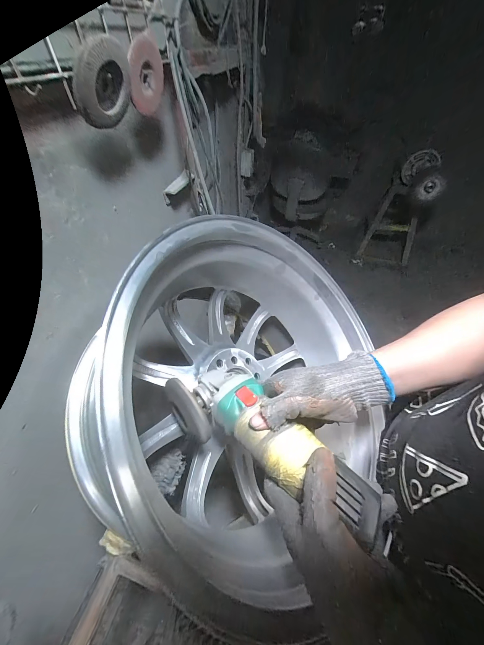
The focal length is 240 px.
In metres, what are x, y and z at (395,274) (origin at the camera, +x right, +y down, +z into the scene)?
(1.161, -0.366, 1.835)

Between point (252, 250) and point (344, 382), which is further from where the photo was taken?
point (252, 250)

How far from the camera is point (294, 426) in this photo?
289 millimetres

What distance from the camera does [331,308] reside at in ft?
1.688

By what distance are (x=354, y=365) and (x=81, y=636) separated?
18.60 inches

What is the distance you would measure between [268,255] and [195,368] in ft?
0.802

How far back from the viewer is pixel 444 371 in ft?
0.939

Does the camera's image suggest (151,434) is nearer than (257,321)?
Yes

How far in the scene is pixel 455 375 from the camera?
286mm

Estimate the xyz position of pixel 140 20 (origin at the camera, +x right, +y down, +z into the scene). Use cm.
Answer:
(-16.1, -47.8, 38.4)

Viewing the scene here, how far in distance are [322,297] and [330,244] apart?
62.13 inches

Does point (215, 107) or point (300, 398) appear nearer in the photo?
point (300, 398)

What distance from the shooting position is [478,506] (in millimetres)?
192

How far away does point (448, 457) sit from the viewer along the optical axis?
0.222 m

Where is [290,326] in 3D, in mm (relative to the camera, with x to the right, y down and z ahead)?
(111, 10, 559)

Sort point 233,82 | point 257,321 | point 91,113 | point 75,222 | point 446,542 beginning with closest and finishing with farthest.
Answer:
point 446,542, point 91,113, point 75,222, point 257,321, point 233,82

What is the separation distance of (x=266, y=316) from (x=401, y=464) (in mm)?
355

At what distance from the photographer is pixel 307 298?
20.44 inches

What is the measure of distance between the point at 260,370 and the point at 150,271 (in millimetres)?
300

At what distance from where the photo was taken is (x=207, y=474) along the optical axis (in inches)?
14.93

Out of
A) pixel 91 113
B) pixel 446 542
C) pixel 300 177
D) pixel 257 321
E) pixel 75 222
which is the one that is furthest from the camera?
pixel 300 177

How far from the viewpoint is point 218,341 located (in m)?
0.479

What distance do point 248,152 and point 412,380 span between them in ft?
3.863
